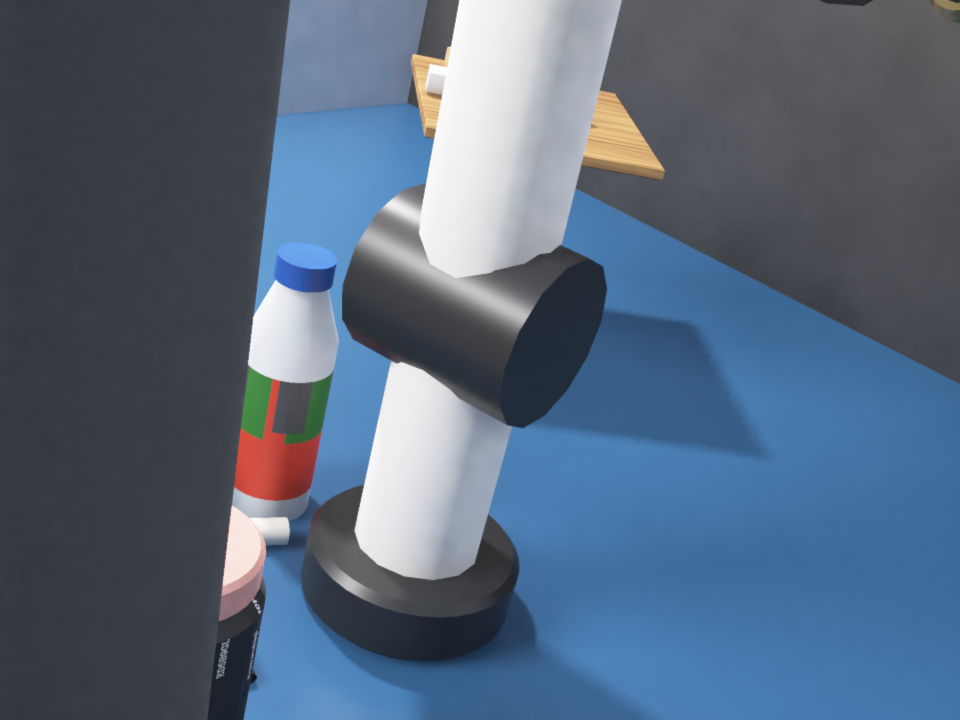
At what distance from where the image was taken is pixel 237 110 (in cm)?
15.3

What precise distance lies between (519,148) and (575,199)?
752mm

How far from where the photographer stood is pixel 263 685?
56.7 cm

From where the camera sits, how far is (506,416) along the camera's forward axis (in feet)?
1.774

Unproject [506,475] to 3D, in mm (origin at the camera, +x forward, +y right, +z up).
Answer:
(767, 16, -71)

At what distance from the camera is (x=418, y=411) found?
564 millimetres

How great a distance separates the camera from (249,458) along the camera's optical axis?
0.656 metres

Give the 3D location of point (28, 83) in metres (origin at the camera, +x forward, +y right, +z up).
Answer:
(0.137, -0.049, 0.030)

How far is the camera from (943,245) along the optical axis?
103.3cm

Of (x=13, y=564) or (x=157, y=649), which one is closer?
(x=13, y=564)

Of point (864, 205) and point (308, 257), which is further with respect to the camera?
point (864, 205)

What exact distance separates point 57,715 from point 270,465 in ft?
1.554

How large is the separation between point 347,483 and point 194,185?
1.898 ft

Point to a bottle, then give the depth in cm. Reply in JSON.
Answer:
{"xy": [287, 385], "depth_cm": 63.2}

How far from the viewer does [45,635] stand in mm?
176

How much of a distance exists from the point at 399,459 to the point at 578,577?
0.163 m

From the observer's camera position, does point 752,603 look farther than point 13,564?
Yes

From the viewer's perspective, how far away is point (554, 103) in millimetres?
491
